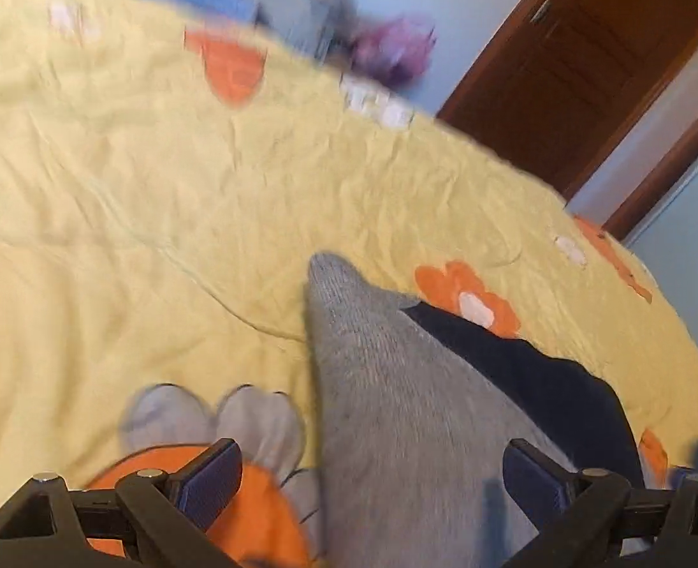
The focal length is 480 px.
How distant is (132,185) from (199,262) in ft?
0.220

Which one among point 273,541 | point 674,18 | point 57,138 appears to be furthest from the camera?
point 674,18

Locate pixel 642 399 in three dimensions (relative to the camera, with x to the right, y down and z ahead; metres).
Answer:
(0.272, 0.102, 0.374)

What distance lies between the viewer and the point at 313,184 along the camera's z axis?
34.2 centimetres

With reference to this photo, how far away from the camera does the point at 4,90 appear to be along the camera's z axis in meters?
0.235

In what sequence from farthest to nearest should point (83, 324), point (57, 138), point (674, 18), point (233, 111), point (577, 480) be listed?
point (674, 18) > point (233, 111) > point (57, 138) > point (83, 324) > point (577, 480)

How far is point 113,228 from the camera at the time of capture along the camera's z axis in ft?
0.717

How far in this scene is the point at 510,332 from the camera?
1.089 feet

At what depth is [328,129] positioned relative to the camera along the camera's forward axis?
41.0cm

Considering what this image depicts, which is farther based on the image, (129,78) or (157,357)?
(129,78)

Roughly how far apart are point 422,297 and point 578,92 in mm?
2338

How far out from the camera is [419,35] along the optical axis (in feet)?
5.715

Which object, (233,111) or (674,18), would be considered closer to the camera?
(233,111)

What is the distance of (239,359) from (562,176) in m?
2.597

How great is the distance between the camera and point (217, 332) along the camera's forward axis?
0.204m

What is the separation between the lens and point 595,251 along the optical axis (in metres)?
0.600

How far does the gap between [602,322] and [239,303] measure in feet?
1.249

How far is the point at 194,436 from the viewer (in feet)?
0.529

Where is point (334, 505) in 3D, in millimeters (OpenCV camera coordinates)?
(-6, 79, 158)

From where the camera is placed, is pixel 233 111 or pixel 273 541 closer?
pixel 273 541

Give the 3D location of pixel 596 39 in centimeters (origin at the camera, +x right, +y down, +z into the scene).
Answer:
(119.4, -124.5, 191.3)

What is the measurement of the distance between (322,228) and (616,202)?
2.424m

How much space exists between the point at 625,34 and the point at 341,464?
8.402 ft
